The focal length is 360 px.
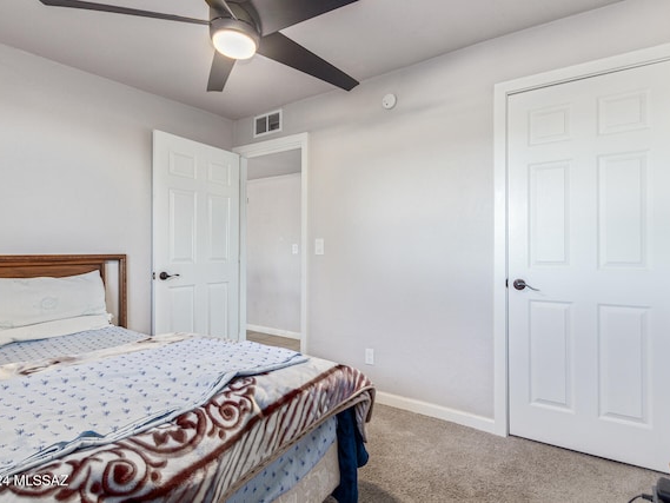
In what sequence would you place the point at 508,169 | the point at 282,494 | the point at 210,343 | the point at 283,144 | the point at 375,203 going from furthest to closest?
the point at 283,144, the point at 375,203, the point at 508,169, the point at 210,343, the point at 282,494

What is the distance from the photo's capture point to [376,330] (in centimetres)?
275

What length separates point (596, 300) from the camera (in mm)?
1948

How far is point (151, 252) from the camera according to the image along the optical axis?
309cm

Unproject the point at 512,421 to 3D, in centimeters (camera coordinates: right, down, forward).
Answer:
(108, 103, 218)

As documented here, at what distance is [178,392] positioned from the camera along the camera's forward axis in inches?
46.5

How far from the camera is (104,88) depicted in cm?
281

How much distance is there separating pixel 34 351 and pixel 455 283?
2378 millimetres

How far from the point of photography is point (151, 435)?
94 cm

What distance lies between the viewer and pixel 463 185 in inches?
92.7

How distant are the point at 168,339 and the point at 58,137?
1.82 meters

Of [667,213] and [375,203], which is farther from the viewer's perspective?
[375,203]

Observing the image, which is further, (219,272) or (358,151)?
(219,272)

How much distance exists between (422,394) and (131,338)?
1.89 m

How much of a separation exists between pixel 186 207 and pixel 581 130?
2.89 meters

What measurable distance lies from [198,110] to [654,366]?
12.6 ft

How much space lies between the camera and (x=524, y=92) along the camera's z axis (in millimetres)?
2147

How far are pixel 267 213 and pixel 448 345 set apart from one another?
347cm

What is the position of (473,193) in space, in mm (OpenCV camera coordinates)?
(897, -372, 2316)

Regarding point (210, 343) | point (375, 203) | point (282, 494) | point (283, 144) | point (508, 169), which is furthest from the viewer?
point (283, 144)

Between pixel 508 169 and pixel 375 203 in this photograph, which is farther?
pixel 375 203

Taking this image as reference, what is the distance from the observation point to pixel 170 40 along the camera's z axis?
7.52 ft

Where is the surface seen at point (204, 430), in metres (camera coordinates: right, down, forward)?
(-0.35, 0.49, 1.00)
